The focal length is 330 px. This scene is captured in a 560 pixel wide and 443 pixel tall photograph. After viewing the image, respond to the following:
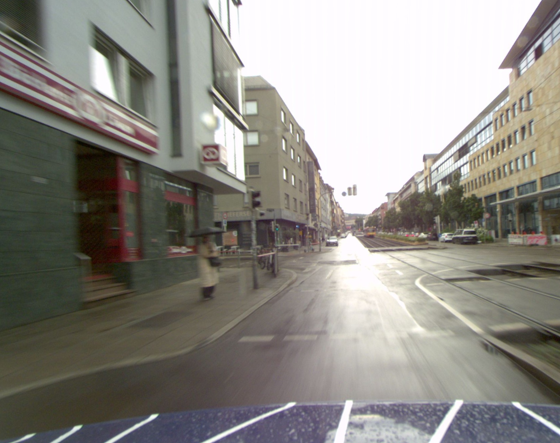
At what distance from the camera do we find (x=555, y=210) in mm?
28853

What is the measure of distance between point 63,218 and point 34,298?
5.78 ft

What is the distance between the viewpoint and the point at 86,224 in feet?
30.8

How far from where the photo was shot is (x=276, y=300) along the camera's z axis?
9059mm

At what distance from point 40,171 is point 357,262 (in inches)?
614

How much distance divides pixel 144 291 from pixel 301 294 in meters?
4.47

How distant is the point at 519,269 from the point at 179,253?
44.5 feet

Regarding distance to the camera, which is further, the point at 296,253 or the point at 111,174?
the point at 296,253

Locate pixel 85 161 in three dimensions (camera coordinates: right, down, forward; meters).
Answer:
(-4.71, -1.47, 9.68)

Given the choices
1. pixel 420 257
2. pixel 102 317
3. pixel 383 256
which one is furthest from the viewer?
pixel 383 256

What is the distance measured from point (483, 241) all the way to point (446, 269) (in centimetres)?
2918

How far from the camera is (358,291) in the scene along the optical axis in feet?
31.6

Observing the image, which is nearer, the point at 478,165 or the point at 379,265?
the point at 379,265

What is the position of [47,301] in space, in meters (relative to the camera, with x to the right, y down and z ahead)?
(-4.34, 1.58, 7.42)

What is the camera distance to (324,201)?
78177 mm

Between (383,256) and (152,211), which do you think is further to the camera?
(383,256)

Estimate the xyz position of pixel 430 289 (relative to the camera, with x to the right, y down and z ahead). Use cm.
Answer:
(447, 199, 874)

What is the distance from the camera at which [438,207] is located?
2410 inches

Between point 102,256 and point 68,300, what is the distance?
6.94 ft

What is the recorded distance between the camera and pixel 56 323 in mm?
7584

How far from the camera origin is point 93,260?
10.0 meters

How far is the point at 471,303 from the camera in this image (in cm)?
659

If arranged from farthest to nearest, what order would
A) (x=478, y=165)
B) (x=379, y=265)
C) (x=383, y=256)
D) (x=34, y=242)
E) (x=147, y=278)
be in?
(x=478, y=165), (x=383, y=256), (x=379, y=265), (x=147, y=278), (x=34, y=242)
